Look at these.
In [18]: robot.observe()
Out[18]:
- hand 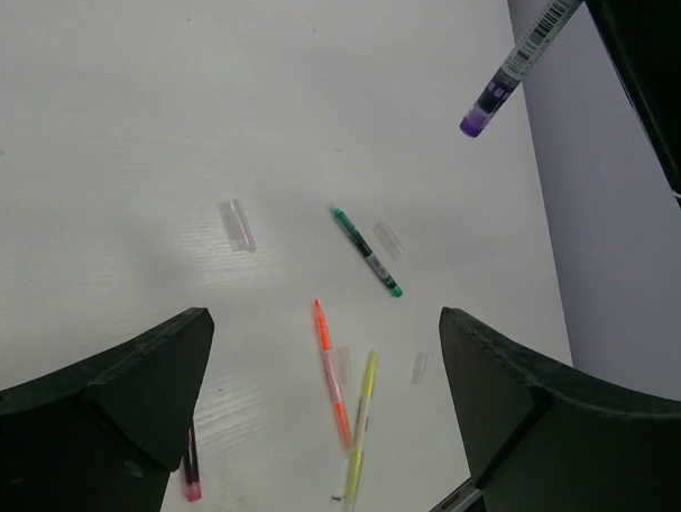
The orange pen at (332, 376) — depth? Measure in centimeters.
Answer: 38.8 cm.
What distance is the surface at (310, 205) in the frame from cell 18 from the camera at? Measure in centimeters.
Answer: 40.1 cm.
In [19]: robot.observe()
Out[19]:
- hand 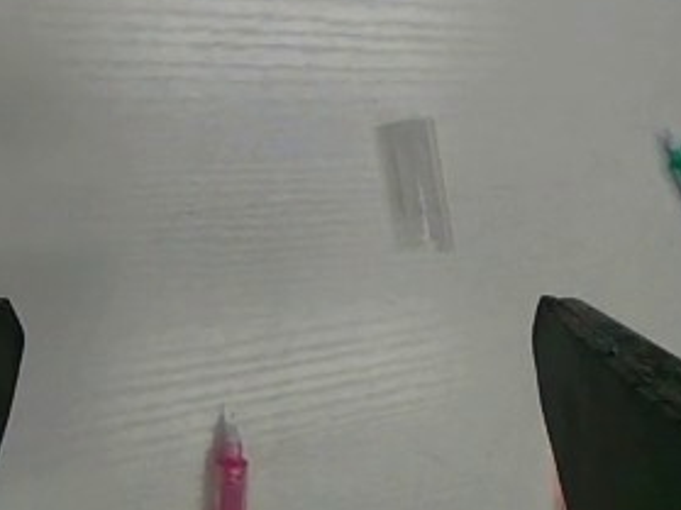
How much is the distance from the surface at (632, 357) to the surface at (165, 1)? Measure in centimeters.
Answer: 18.2 cm.
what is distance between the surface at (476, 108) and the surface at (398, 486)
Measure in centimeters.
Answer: 12.4 cm.
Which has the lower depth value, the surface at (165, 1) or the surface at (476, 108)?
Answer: The surface at (165, 1).
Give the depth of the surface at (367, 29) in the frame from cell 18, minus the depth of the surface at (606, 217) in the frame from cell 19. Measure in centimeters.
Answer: 15.7 cm.
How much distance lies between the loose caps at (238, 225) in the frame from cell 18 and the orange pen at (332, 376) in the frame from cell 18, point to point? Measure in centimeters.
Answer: 15.5 cm.
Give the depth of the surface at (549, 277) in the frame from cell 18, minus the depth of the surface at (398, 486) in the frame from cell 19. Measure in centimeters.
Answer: 40.2 cm.
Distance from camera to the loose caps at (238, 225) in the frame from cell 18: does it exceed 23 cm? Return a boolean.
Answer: True
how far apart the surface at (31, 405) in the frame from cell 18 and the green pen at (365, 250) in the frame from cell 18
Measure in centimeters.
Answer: 37.3 cm.
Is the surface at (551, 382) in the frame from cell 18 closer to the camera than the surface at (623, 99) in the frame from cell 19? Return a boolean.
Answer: True
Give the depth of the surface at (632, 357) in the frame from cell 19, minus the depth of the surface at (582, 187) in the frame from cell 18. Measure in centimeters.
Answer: -61.9 cm.
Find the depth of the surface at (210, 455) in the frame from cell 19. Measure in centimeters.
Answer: 28.1 cm.
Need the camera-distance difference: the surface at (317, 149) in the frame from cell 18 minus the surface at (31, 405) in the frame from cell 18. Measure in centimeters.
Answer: 34.7 cm.
